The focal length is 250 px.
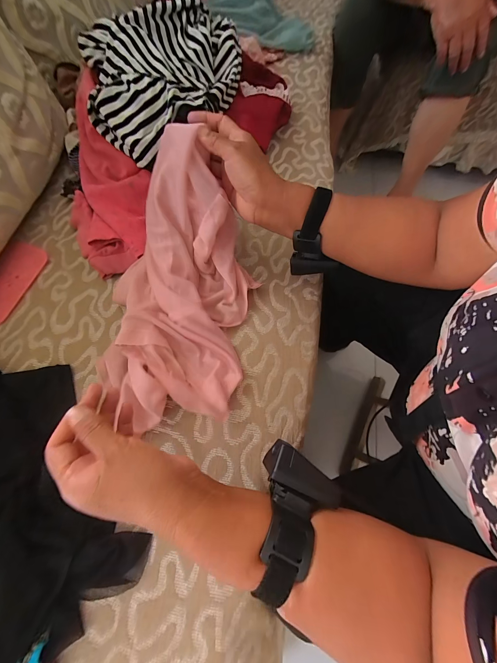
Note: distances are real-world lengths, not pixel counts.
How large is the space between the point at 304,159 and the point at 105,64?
1.184 feet

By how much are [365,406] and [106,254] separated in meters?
0.745

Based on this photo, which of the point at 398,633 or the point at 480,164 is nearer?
the point at 398,633

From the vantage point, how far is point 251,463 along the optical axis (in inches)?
12.29

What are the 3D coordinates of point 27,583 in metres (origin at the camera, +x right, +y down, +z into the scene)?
(-0.208, 0.237, 0.240)

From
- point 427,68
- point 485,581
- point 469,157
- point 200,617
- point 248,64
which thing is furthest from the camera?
point 469,157

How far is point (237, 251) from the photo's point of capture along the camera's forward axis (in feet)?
1.386

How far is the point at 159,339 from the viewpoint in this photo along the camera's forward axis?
33.2 cm

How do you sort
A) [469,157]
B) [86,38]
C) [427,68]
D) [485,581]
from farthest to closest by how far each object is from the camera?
[469,157]
[427,68]
[86,38]
[485,581]

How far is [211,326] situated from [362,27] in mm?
811

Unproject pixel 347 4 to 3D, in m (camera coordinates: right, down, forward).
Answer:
(0.211, -0.698, 0.545)

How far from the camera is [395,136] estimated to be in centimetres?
85.9

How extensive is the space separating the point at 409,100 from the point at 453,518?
3.491 feet

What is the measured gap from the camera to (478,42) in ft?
1.735

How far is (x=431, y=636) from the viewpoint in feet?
0.564

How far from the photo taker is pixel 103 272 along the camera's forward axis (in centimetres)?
39.5

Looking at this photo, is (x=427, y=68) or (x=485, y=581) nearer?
(x=485, y=581)

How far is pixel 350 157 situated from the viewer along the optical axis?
3.154 ft

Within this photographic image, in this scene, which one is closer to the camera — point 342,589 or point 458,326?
point 342,589

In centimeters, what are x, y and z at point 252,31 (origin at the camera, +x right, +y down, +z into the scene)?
(0.8, -67.7, 57.6)

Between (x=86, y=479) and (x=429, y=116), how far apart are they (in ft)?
3.225

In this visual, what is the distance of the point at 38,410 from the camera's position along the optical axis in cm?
31.9

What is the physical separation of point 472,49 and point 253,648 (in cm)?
106.4
